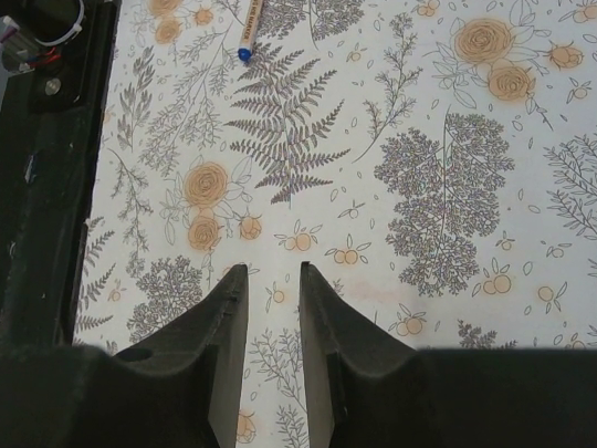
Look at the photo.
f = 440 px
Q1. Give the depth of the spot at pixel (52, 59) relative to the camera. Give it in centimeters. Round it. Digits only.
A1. 44

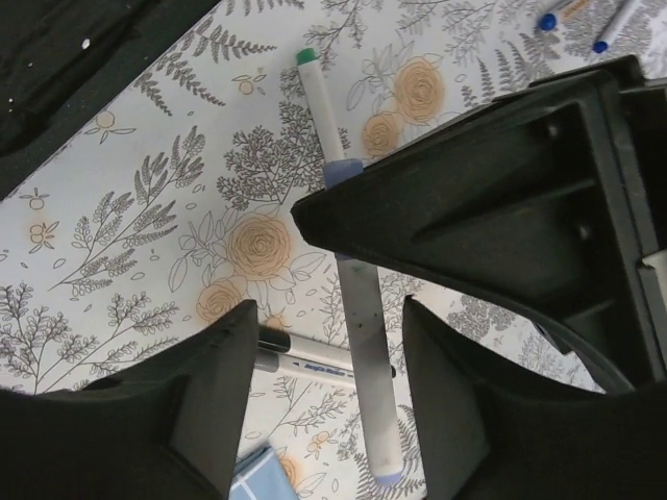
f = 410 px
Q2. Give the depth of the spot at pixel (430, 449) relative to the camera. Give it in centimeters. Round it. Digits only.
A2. 10

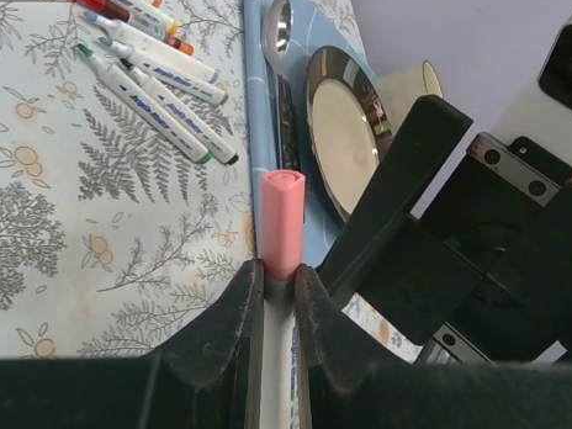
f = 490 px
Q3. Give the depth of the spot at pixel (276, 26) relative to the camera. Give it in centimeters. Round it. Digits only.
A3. 45

